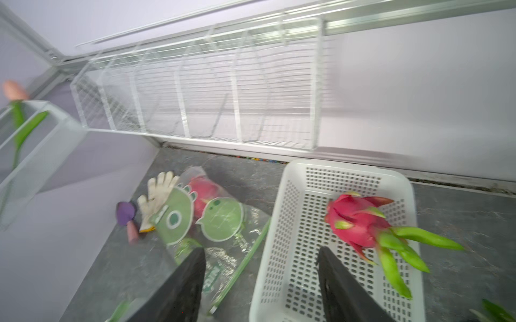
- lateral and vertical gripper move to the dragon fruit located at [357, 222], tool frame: 0.200 meters right, 0.191 meters down.
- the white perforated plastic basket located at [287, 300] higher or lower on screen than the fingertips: Lower.
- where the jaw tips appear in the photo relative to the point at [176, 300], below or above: Above.
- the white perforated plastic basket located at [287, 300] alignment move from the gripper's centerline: 0.063 meters right, 0.372 meters down.
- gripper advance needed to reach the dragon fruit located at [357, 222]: 0.216 meters.
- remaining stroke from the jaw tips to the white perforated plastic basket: 0.171 meters.
